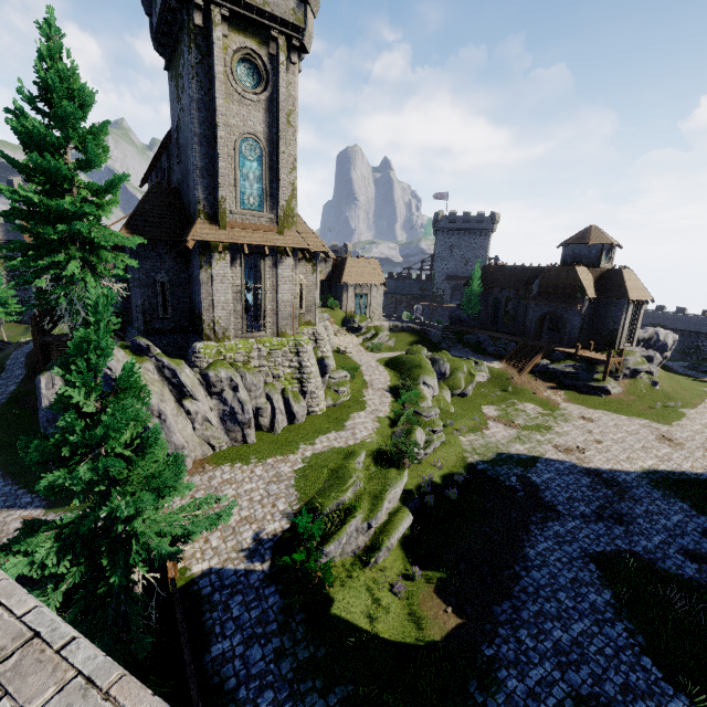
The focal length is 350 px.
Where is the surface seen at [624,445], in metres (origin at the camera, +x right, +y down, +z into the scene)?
(20.11, 6.84, 26.22)

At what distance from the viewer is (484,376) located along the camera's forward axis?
3731 centimetres

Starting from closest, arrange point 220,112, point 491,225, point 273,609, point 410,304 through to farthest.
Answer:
point 273,609
point 220,112
point 491,225
point 410,304

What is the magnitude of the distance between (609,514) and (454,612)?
1157 centimetres

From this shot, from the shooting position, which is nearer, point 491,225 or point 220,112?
point 220,112

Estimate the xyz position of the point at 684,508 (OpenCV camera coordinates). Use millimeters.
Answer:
(18573, 8713, 19844)

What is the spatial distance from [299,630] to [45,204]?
60.2ft

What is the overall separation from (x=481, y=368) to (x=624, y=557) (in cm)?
2328

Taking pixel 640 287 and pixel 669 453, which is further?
pixel 640 287

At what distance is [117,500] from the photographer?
30.9 feet

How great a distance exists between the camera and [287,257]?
2180 centimetres

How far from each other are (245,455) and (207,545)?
530 cm

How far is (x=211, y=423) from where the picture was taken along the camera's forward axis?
18922 millimetres

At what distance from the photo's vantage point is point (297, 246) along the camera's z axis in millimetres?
21656

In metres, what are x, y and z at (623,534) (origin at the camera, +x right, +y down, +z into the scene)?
(13.51, 9.04, 17.69)

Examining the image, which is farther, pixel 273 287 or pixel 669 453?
pixel 669 453

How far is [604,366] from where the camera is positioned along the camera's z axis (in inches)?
1403

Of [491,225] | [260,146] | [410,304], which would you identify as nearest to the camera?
[260,146]

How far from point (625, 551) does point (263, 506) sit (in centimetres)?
1687

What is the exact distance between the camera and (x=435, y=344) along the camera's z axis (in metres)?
48.2

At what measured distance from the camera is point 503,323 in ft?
165

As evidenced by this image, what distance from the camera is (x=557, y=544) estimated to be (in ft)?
54.9

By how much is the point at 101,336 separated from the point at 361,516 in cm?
1137
